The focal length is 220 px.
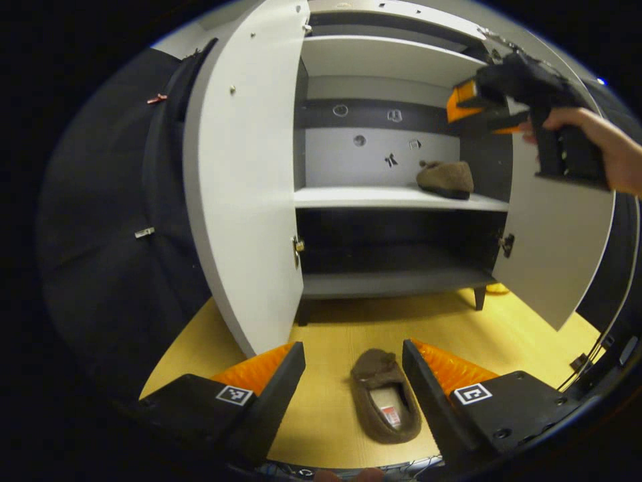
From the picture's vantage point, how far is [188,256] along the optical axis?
0.850 metres

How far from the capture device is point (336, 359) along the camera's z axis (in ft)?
1.233

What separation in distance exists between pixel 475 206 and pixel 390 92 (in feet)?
1.609

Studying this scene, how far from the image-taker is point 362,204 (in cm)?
36.7

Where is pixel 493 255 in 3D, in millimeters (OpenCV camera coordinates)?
(411, 39, 392)

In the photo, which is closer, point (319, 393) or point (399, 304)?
point (319, 393)

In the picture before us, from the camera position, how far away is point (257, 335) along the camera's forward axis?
0.703ft

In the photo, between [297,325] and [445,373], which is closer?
[445,373]

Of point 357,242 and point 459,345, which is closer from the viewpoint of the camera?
point 459,345

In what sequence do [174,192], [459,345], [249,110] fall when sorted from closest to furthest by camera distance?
[249,110] < [459,345] < [174,192]

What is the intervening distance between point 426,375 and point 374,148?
64.2cm

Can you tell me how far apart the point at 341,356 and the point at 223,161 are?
0.432 meters

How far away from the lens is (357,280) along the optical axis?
0.458 m

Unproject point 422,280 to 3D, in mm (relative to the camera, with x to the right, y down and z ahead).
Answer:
(225, 100, 430)

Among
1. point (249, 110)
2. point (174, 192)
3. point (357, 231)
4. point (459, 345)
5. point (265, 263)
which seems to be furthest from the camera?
point (174, 192)

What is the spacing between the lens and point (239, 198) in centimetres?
18.9

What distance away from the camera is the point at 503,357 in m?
0.267

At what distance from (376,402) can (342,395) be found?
0.086 meters

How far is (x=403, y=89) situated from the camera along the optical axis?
1.575 ft

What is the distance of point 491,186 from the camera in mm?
403

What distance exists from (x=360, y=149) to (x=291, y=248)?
0.420 metres

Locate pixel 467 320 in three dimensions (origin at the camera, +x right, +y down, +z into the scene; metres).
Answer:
(0.365, 0.234, 0.417)
